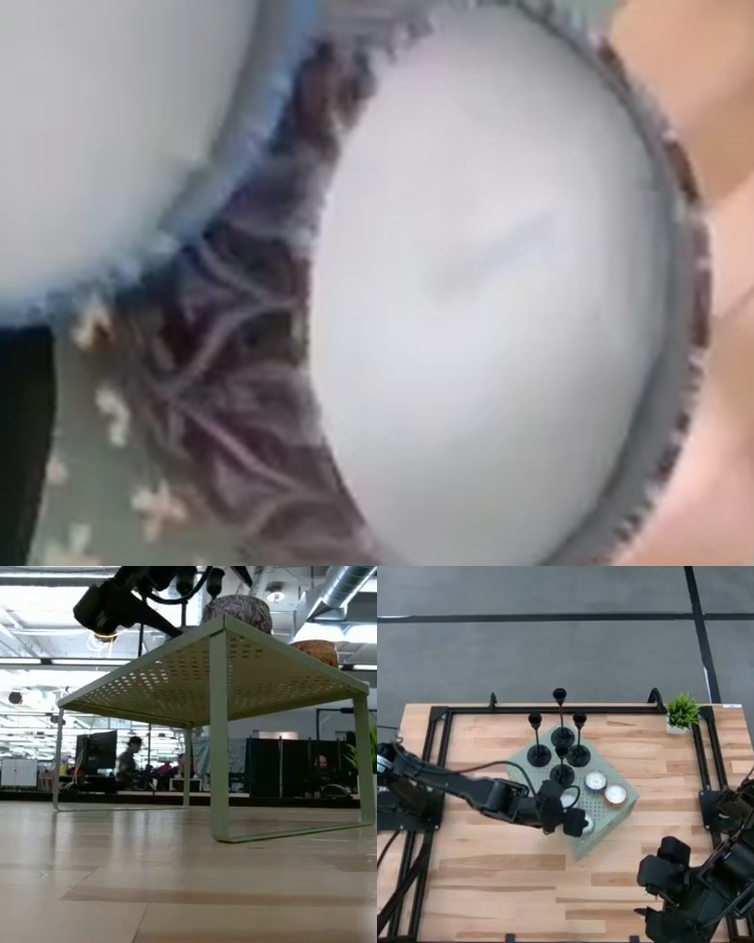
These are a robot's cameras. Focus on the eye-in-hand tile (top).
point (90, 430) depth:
5.3 inches
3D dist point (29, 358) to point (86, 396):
1.4 inches
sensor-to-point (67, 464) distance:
5.3 inches
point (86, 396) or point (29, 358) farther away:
point (86, 396)
